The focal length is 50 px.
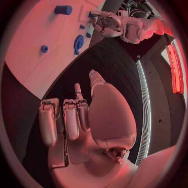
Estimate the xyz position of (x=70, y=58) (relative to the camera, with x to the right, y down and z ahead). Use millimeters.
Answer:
(-108, -138, 219)

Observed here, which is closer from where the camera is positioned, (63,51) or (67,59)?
(63,51)

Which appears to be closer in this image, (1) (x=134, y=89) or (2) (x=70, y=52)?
(2) (x=70, y=52)

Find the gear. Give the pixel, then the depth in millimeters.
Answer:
[78, 41], 177 millimeters

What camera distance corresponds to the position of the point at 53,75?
168 millimetres

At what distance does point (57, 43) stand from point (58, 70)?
93 millimetres

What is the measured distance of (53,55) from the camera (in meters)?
0.12

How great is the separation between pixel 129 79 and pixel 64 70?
1.34 metres

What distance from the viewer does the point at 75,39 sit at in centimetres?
16.8

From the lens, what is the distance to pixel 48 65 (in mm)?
120

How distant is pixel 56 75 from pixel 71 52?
108mm

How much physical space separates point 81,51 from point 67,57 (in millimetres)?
125

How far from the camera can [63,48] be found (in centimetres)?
14.1

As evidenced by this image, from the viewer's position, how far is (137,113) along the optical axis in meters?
0.84

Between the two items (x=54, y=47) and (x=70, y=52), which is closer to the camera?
(x=54, y=47)

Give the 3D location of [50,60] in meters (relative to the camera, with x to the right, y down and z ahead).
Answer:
(-0.126, -0.081, 0.116)

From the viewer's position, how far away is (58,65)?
0.540 ft

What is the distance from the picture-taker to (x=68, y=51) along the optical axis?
0.17 metres
